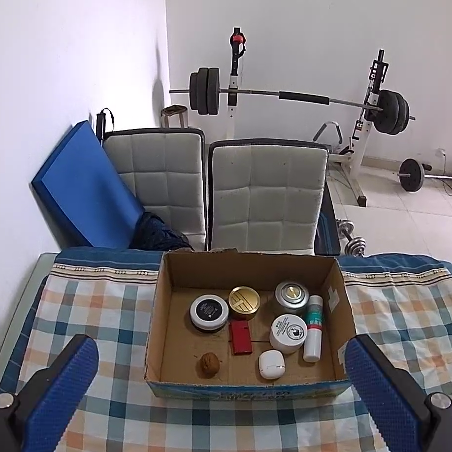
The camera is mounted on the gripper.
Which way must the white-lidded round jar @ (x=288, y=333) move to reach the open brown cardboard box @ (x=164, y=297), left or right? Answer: left
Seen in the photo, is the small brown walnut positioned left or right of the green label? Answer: left
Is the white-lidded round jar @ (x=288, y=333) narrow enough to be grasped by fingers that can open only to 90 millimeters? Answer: yes
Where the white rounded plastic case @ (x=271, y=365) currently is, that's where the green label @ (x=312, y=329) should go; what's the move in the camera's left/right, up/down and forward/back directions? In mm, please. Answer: 85 millimeters to the left, then 51 millimeters down, then 38 millimeters back
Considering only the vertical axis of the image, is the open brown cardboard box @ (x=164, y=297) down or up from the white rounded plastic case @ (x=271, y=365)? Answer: up
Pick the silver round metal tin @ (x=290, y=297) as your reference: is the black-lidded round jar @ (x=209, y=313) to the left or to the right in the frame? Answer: left
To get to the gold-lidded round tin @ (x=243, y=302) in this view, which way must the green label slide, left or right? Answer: left
